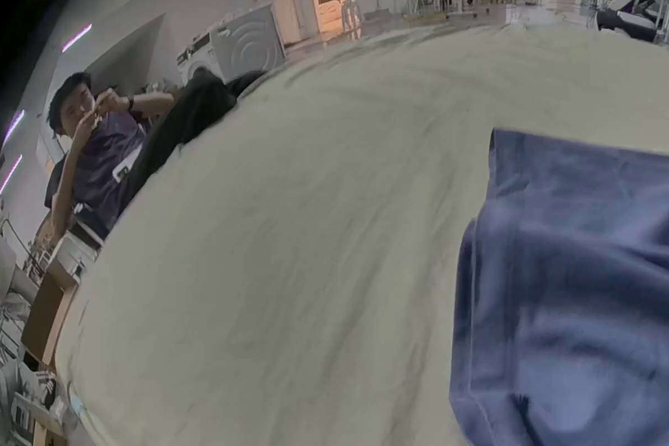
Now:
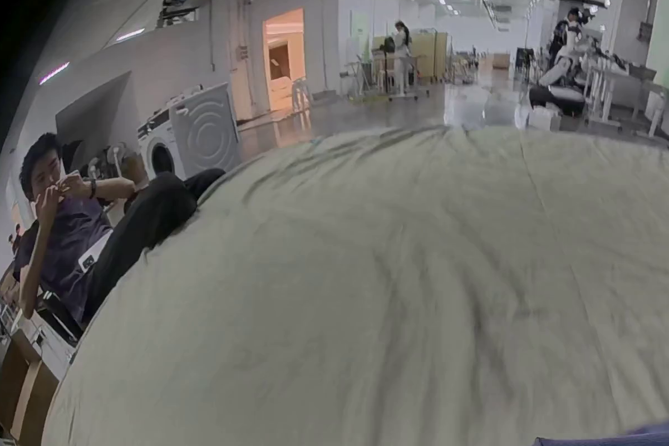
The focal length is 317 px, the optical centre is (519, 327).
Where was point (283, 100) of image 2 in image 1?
[332, 22]
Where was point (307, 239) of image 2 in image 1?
[344, 103]
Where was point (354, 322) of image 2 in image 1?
[379, 159]
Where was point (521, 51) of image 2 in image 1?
out of view
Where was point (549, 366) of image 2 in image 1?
[605, 209]
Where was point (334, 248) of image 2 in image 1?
[372, 105]
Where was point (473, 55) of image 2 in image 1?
out of view
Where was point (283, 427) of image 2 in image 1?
[276, 259]
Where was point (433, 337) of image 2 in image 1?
[467, 169]
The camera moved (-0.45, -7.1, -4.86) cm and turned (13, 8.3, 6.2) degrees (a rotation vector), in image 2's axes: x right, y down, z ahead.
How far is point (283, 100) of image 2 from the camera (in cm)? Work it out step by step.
In image 1: (332, 22)
Lens distortion: too large to triangulate
Depth by eye: about 408.6 cm
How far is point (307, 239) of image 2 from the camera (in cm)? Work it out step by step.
In image 1: (344, 103)
Lens distortion: too large to triangulate
Depth by eye: about 37.5 cm
